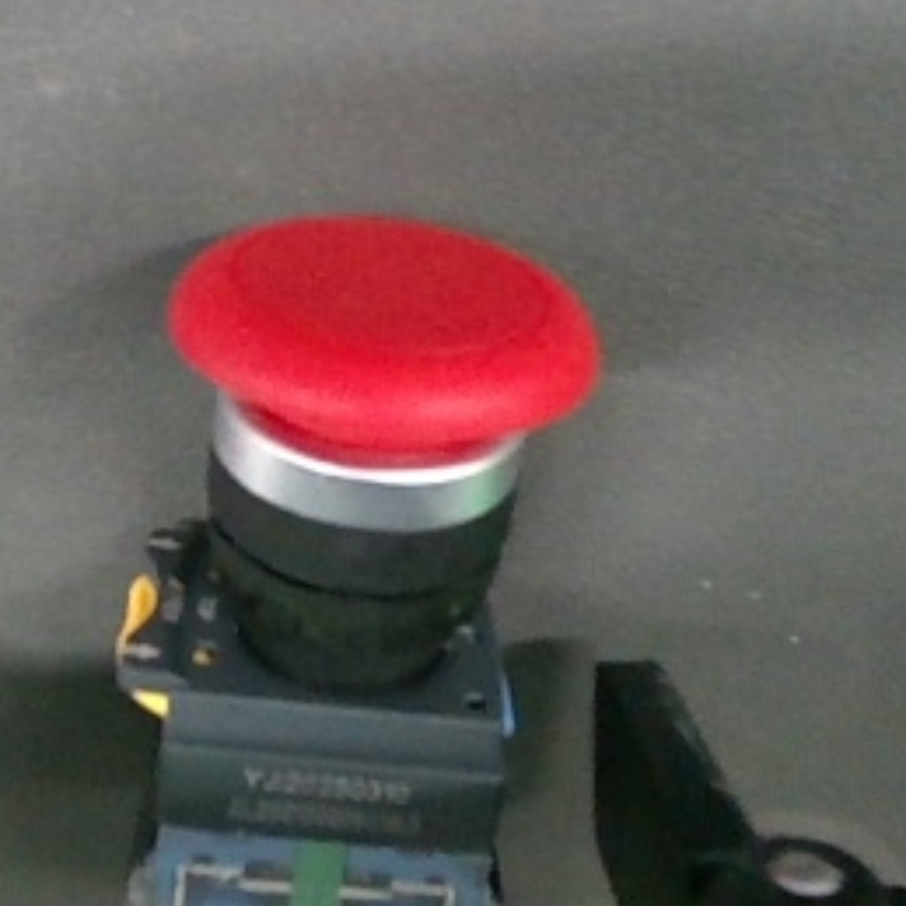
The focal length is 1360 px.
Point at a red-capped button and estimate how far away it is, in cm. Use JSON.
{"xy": [372, 334], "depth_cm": 11.8}
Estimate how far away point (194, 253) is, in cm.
14.2
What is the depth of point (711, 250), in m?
0.141
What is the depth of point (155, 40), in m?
0.135
